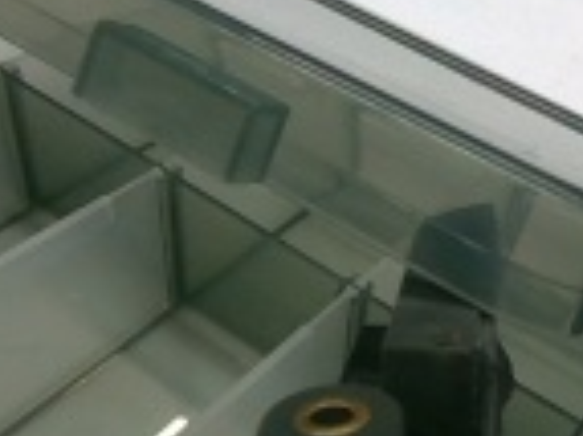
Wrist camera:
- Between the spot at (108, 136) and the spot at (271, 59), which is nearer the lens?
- That's the spot at (271, 59).
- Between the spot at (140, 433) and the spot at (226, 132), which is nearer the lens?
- That's the spot at (226, 132).
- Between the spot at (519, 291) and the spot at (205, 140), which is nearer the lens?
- That's the spot at (519, 291).
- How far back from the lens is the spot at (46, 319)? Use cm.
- Around 18.4 cm.
